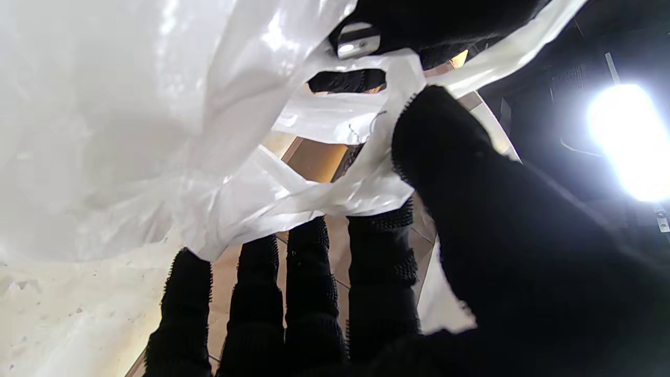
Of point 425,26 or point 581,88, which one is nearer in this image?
point 425,26

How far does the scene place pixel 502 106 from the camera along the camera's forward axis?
3057 millimetres

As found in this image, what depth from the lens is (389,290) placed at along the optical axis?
4.05 inches

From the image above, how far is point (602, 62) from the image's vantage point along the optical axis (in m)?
2.404

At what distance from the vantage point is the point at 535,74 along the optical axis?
288.4 centimetres

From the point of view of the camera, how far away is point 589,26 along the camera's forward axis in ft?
8.318

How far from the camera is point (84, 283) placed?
1.424 feet

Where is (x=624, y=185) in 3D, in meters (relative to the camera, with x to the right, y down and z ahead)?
(2.319, -0.014, 2.155)

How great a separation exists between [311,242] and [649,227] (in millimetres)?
2943

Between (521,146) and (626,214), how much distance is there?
998 millimetres

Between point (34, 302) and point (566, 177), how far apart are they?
3.375 meters

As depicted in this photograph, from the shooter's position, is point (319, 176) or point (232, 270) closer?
point (232, 270)

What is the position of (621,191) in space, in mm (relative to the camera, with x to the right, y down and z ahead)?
(2309, 34, 2169)

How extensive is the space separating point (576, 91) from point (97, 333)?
3535 mm

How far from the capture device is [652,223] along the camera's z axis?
1.929m

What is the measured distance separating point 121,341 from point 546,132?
11.163 ft

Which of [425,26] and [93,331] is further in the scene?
[93,331]

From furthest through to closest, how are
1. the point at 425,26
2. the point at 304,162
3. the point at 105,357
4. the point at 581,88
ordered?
the point at 581,88, the point at 304,162, the point at 105,357, the point at 425,26

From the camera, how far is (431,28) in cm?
9.5

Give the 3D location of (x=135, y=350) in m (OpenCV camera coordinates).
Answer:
(-0.290, 0.253, 0.440)

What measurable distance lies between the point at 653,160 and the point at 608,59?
3.117 ft

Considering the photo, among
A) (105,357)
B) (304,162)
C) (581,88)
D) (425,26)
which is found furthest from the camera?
(581,88)

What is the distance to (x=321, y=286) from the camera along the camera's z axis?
5.05 inches
